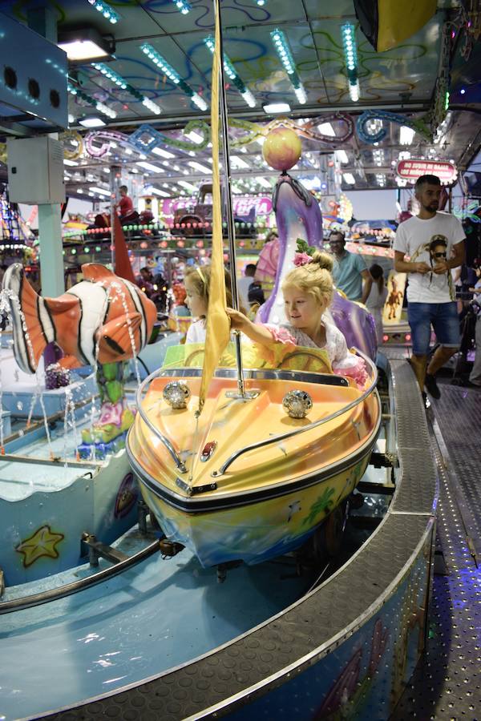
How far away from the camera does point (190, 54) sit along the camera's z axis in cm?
673

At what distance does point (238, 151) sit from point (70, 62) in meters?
8.75

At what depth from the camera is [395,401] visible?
11.0ft

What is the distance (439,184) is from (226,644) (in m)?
3.48

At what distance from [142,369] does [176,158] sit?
897cm

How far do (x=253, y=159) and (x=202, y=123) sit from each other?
7.52 meters

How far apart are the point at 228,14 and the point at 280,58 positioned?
53.8 inches

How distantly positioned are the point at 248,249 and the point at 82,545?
7954mm

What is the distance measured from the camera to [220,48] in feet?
6.11

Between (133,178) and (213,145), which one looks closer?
(213,145)

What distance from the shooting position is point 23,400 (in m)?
5.56

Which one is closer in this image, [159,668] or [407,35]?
[159,668]

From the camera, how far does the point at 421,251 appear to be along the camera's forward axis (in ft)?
12.9

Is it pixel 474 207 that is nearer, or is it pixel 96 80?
pixel 96 80

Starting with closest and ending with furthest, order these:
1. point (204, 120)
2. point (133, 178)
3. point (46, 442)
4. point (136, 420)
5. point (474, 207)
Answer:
point (136, 420) → point (46, 442) → point (204, 120) → point (474, 207) → point (133, 178)

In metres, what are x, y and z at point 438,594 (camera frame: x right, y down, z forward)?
(0.74, 0.88, 2.10)

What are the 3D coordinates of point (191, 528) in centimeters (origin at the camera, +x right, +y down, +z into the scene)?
(-17, 58, 194)

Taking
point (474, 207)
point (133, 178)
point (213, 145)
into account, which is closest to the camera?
point (213, 145)

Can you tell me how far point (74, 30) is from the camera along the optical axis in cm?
590

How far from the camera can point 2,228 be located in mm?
9766

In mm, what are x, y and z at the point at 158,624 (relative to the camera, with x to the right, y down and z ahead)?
(-357, 1146, 2436)

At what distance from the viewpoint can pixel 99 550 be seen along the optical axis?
2.91 metres

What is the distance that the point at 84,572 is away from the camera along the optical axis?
9.63 feet
